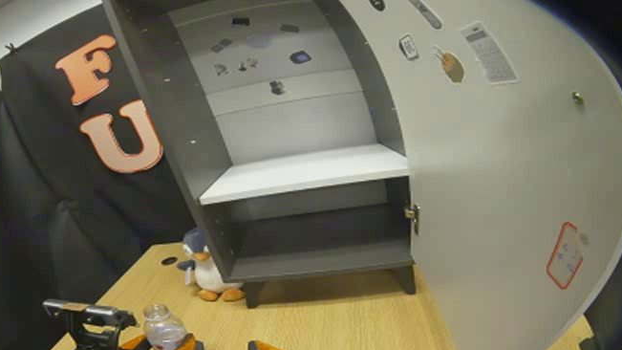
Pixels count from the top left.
| depth reading for the point at 4,218 | 29 inches |
| the point at 6,228 compared to the point at 173,115, nearer | the point at 173,115 |
| the point at 66,229 distance from lens | 34 inches |
| estimated depth of the point at 65,282 | 33 inches |
| greater camera distance (the point at 397,309, the point at 287,158) | the point at 287,158 |
